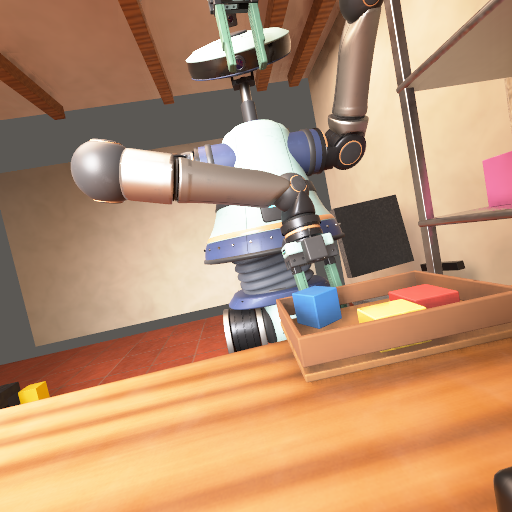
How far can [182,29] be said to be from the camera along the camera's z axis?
2.256m

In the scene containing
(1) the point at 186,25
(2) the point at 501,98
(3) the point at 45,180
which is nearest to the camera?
(2) the point at 501,98

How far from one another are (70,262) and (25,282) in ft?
2.651

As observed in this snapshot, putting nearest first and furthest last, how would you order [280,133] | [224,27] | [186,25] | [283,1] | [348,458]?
[348,458]
[224,27]
[280,133]
[283,1]
[186,25]

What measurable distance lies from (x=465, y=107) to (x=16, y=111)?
4.188 metres

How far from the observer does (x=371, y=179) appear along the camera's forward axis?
2436 mm

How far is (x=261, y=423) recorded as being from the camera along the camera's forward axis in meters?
0.191

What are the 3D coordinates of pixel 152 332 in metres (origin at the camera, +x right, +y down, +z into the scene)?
(-1.576, 1.165, 3.913)

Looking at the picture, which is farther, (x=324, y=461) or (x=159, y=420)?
(x=159, y=420)

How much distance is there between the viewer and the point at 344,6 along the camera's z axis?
19.96 inches

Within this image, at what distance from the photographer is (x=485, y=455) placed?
0.135m

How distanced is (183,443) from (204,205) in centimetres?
474.7

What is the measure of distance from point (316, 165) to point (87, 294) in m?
5.091

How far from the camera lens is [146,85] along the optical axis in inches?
113.31

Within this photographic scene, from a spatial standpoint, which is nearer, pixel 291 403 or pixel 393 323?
pixel 291 403

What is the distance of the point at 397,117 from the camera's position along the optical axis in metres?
1.956

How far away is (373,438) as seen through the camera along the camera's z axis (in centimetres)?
15.9

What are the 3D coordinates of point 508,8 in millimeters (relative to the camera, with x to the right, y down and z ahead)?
(484, -475, 493)

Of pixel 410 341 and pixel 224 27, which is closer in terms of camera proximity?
pixel 410 341

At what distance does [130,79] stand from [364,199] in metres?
2.770

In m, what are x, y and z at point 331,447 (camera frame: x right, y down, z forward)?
(0.047, 0.118, 0.159)

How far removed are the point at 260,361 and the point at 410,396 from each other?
14.9 centimetres

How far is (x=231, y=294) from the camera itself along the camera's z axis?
4841 millimetres
